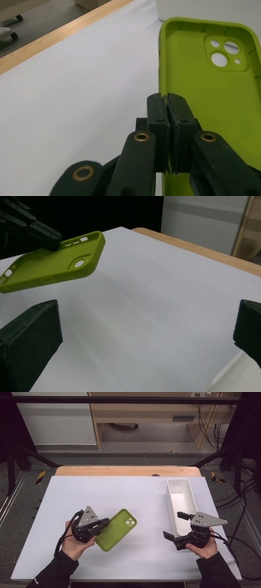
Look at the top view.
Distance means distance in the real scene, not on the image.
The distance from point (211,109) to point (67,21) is 1.95 meters.
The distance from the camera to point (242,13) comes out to 0.26 meters.
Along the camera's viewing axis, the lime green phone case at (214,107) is 0.10 meters out.
